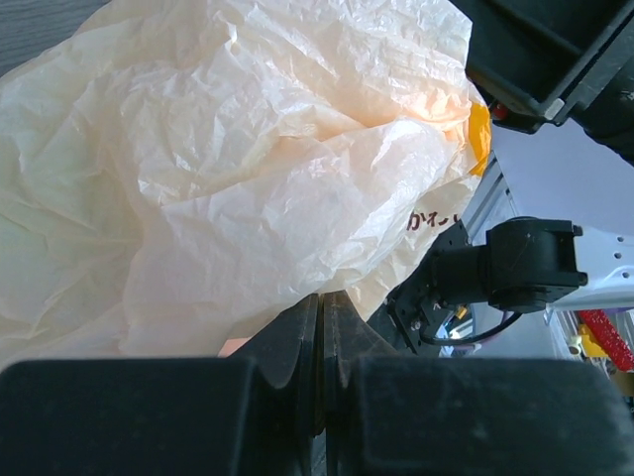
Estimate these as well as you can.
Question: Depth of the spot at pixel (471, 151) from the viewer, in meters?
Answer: Somewhere near 0.156 m.

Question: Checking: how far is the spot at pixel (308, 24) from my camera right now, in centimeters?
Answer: 13.9 cm from the camera.

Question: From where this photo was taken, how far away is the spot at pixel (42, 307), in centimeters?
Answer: It's 17.1 cm away.

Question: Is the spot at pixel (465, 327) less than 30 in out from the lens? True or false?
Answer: True

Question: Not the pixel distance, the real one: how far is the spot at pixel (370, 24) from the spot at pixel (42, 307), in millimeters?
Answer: About 164 mm apart.

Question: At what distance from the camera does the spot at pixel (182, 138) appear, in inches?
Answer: That's 5.3 in.

